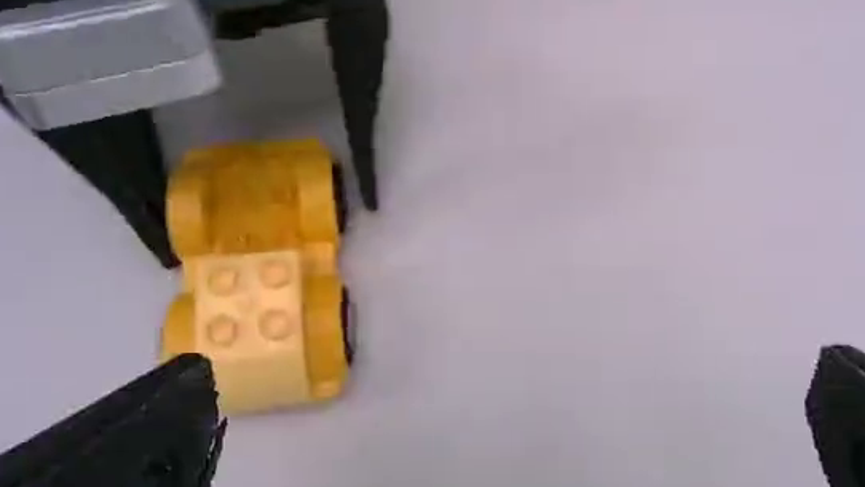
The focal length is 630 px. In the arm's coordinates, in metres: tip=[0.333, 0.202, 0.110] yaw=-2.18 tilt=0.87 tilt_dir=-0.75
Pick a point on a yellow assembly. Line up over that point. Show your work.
Yellow assembly: at (260, 307)
Where the gripper would land: (454, 408)
Gap right in the picture ≈ -0.064 m
Gap up in the picture ≈ 0.027 m
Picture right, in the arm's axes = (cos(yaw), sin(yaw)) = (cos(-2.18), sin(-2.18)) = (-0.572, -0.820)
Picture up, in the arm's axes = (-sin(yaw), cos(yaw)) = (0.820, -0.572)
Move = gap right * picture right + gap up * picture up = -0.064 * (-0.572, -0.820) + 0.027 * (0.820, -0.572) = (0.059, 0.037) m
Goal = tip + move = (0.333, 0.202) + (0.059, 0.037) = (0.392, 0.239) m
Length of the move = sqrt(0.059^2 + 0.037^2) = 0.070 m
Lined up to begin with (within 0.02 m)? 0.070 >= 0.02, so no
